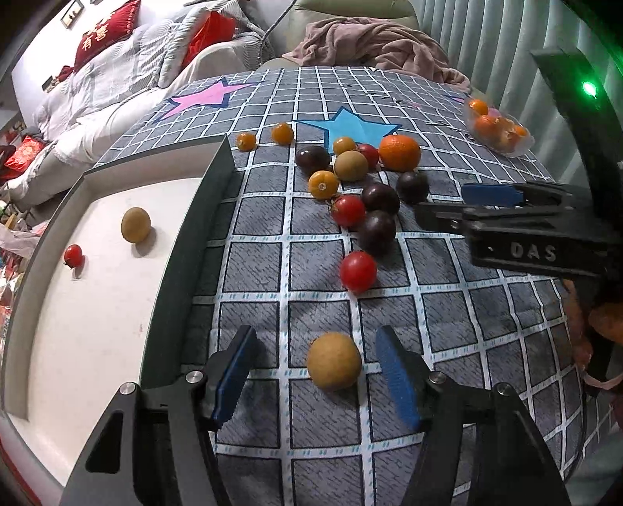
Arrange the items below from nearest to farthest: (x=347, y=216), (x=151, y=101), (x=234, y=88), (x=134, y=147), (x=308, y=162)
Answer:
(x=347, y=216), (x=308, y=162), (x=134, y=147), (x=234, y=88), (x=151, y=101)

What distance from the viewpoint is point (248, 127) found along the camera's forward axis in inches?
10.26

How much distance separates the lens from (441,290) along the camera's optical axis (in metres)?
0.14

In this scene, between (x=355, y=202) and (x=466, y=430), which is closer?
(x=466, y=430)

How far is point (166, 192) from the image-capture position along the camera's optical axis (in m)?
0.19

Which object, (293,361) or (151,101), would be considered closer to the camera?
(293,361)

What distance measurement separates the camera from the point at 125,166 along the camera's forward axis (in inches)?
7.55

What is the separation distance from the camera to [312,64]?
0.67 metres

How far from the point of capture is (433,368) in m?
0.11

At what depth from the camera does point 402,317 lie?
12.7 centimetres

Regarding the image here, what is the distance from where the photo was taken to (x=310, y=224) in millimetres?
166

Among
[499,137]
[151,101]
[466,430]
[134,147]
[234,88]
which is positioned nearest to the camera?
[466,430]

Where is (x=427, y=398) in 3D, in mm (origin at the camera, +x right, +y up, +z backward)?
(37, -46, -60)

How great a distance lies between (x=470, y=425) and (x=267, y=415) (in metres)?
0.11

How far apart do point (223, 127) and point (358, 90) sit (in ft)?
0.80

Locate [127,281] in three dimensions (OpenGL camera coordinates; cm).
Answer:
(-13.3, -1.8, -13.7)

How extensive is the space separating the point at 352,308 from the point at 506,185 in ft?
0.51

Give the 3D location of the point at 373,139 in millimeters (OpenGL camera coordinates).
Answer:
(68, 127, -241)

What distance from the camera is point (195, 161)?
196 millimetres

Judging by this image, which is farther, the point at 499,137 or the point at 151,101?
the point at 151,101

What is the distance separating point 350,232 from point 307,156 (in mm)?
74

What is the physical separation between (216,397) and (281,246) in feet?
0.35

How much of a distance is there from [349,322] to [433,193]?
140 mm
